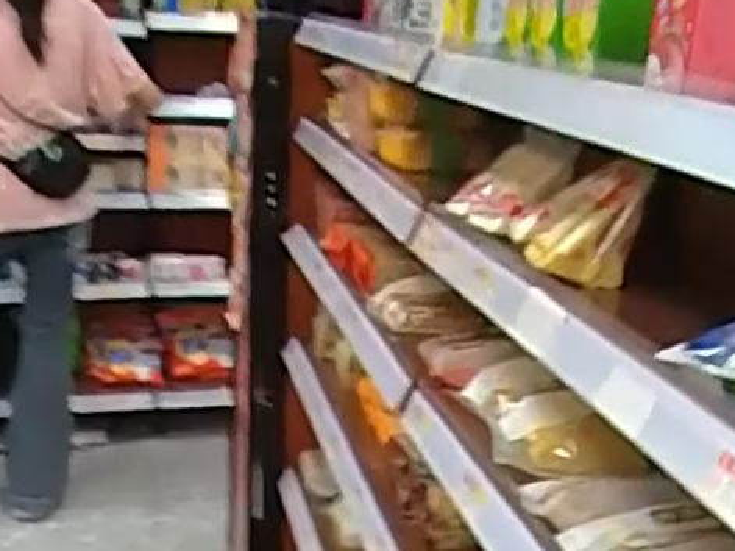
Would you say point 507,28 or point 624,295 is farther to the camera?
point 507,28

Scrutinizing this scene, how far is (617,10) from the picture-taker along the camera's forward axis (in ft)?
2.76

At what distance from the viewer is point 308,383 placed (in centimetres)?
194.1

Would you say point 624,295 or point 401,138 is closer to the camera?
point 624,295

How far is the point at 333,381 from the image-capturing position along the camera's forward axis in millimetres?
2040

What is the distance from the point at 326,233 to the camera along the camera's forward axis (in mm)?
1920

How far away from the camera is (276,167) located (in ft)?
7.00

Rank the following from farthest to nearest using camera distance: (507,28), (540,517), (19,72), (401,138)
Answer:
(19,72) → (401,138) → (507,28) → (540,517)

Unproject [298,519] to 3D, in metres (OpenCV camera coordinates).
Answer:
(-0.132, 0.481, 2.131)

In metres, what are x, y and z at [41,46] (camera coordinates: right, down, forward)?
(-0.748, -0.529, 2.586)

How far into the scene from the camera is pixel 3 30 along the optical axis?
2.62 meters

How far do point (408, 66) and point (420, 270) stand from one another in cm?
41.5

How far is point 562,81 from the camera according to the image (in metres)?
0.82

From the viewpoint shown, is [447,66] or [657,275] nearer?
[657,275]

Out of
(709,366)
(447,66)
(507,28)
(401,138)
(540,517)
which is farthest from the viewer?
(401,138)

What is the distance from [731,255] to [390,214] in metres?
0.56

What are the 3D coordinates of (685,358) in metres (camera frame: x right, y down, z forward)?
(0.198, 0.051, 0.652)

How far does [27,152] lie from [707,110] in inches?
89.33

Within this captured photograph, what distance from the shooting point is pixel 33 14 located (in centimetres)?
253.0

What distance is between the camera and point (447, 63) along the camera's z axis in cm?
111.2

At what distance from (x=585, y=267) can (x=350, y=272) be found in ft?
2.67

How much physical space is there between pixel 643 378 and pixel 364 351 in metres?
0.96

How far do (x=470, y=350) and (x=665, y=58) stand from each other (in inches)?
23.82
